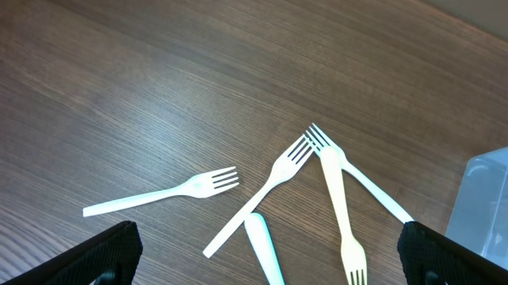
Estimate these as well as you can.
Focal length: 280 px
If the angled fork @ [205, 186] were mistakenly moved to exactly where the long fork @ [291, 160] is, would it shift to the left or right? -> right
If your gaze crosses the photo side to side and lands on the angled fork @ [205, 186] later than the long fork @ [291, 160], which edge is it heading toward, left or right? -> left
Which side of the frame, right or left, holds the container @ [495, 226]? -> right
